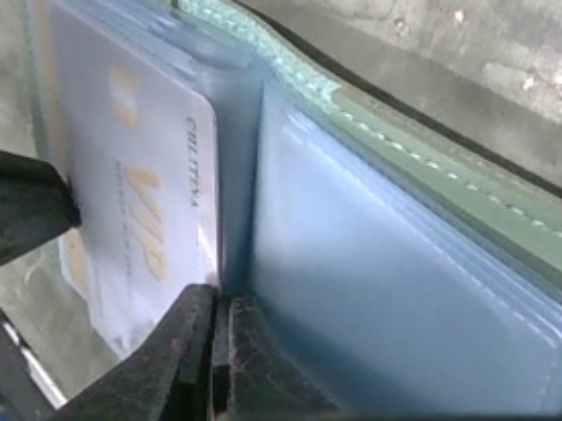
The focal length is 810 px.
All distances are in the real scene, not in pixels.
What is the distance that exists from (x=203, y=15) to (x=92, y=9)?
0.080 feet

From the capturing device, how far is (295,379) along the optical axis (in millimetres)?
100

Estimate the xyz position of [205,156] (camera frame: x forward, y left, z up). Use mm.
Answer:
(133, 13, 9)

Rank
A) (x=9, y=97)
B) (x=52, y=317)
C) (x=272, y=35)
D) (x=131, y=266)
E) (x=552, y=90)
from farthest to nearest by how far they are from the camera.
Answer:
(x=52, y=317) > (x=9, y=97) > (x=131, y=266) > (x=272, y=35) > (x=552, y=90)

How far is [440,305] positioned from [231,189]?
4.2cm

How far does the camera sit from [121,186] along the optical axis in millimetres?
165

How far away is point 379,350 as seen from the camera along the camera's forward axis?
12.5cm

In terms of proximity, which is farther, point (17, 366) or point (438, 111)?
point (17, 366)

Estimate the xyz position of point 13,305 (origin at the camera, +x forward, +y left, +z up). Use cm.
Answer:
(28.0, 9.5, -3.4)

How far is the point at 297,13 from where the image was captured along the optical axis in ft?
0.414

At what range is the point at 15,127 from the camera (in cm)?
22.7

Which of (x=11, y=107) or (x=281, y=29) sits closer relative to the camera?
(x=281, y=29)

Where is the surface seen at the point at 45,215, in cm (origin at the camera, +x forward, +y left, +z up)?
(18.5, 5.5, -0.1)

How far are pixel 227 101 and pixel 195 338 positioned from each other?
0.122 feet

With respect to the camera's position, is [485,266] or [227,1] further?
[227,1]

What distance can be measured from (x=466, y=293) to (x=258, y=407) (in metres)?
0.034

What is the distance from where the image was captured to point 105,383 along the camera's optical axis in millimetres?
99

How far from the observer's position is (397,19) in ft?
0.367

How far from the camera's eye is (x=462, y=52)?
106 mm

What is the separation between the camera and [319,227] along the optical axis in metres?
0.128

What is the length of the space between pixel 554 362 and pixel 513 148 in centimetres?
2.7

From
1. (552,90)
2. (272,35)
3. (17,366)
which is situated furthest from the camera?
(17,366)
